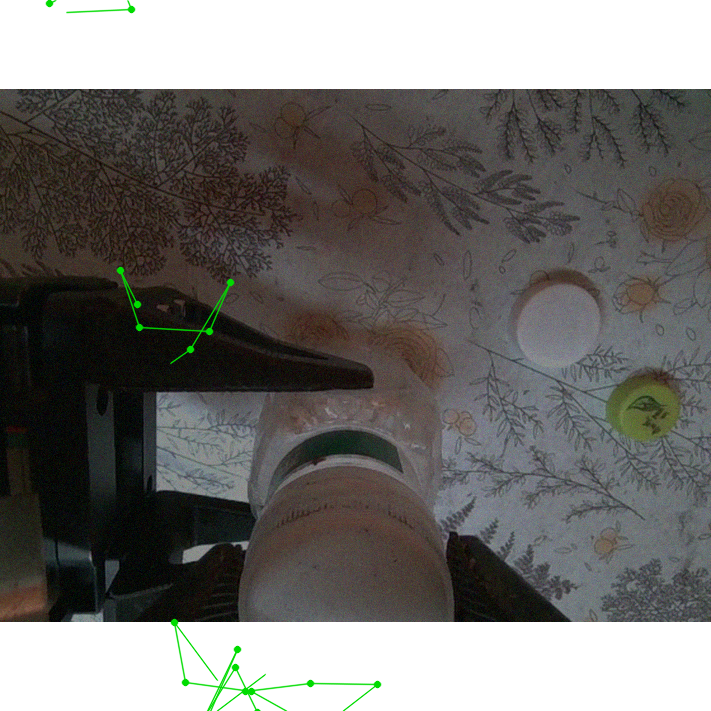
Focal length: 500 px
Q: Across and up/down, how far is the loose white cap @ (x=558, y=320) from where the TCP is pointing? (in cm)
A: 9.9 centimetres right, then 0.2 centimetres up.
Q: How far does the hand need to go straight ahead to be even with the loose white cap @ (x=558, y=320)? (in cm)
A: About 14.5 centimetres.
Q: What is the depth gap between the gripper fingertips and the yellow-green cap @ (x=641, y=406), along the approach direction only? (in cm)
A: About 13.6 centimetres.
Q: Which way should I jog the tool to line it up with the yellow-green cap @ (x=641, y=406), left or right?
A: Right.
